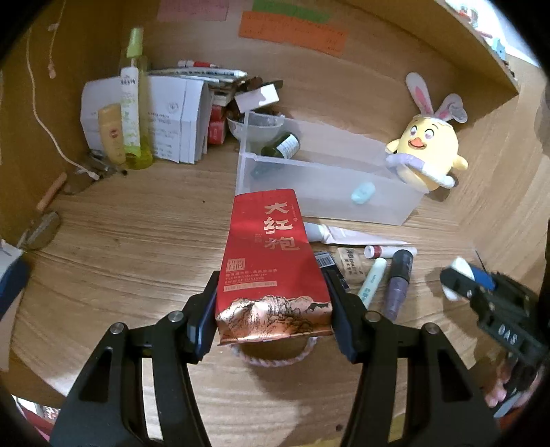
(1) In this picture, how far from the camera is pixel x=302, y=296?
Solution: Approximately 9.1 cm
(2) What is the distance between the camera and pixel x=99, y=159?
Solution: Approximately 25.7 cm
(3) In this picture, how far from the camera is pixel x=418, y=139?
Solution: Approximately 34.9 cm
(4) camera to pixel x=268, y=251 distance pls
Solution: Approximately 12.4 cm
